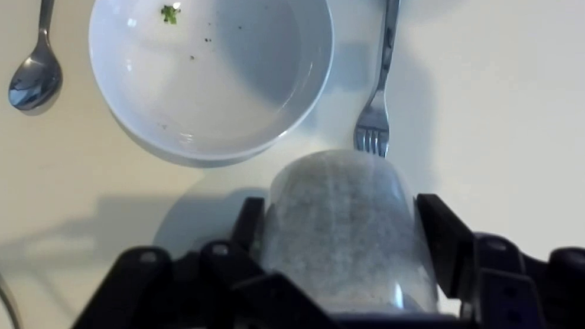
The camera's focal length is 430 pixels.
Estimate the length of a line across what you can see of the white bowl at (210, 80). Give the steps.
Physical span ≈ 17.6 cm
Edge pixels: (91, 59), (331, 59)
Span in the image = 331 - 91 = 240 px
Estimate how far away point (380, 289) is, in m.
0.121
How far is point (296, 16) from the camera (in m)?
0.347
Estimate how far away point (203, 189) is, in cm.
36.2
